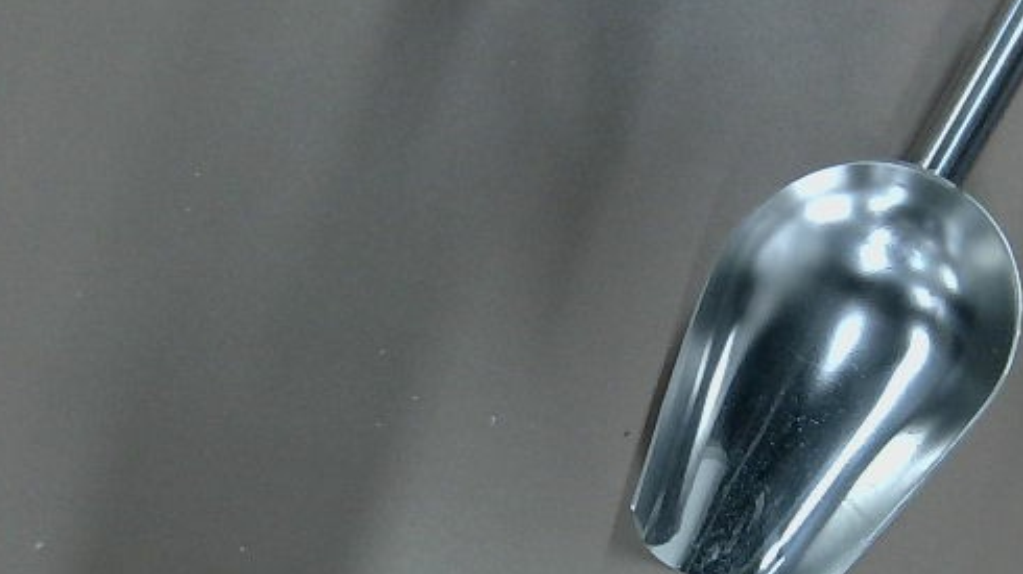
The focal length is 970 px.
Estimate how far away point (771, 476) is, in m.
0.32
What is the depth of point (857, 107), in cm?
33.5
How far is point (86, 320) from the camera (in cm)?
31.5
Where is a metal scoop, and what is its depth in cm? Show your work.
Pixel: (854, 328)
Opposite edges: (780, 193), (1019, 312)
Span in the image = sqrt((1019 - 780)^2 + (312 - 193)^2) = 267 px
True span ≈ 8.1 cm
Distance = focal length * true span / span in the image = 970 * 8.1 / 267 = 29.4 cm
